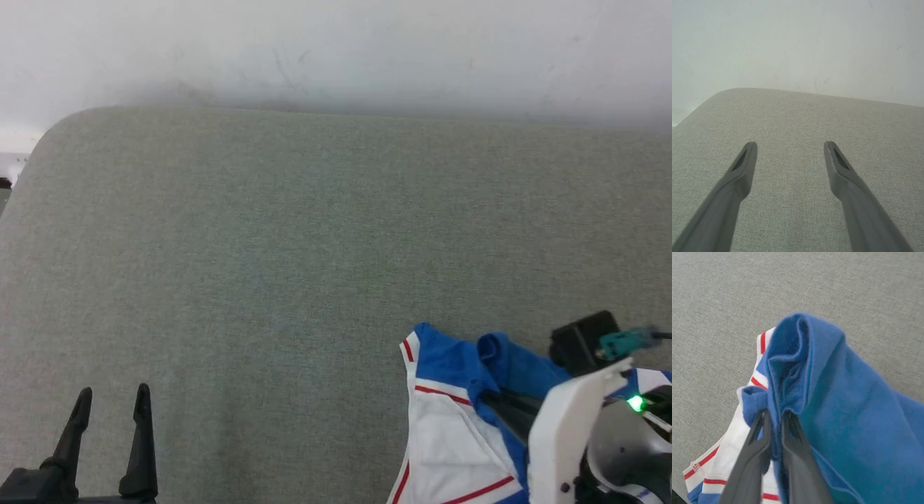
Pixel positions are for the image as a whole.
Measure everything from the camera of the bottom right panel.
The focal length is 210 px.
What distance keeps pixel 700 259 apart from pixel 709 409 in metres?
0.224

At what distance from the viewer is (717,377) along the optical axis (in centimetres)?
21.5

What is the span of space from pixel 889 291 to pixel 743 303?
5.90 inches

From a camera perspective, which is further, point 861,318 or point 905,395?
point 861,318

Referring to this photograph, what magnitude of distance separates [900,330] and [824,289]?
8.6 centimetres

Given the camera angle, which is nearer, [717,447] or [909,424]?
[909,424]

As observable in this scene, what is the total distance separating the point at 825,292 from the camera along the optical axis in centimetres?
22.1

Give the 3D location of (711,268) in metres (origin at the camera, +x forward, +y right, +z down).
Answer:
(0.280, -0.115, -0.145)

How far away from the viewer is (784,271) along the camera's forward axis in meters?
0.246

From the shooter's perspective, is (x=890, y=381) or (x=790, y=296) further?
(x=790, y=296)

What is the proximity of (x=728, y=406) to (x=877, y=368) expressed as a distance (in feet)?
0.471

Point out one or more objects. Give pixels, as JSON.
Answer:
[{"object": "T-shirt", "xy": [865, 437]}]

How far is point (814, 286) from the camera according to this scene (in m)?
0.227

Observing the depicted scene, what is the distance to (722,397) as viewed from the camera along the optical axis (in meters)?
0.207

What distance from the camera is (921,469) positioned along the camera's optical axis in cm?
14.3

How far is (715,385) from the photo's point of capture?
213 millimetres

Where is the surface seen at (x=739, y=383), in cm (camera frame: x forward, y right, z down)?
(20.6, -5.9, 0.5)

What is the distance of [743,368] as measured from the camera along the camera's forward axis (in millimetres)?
209
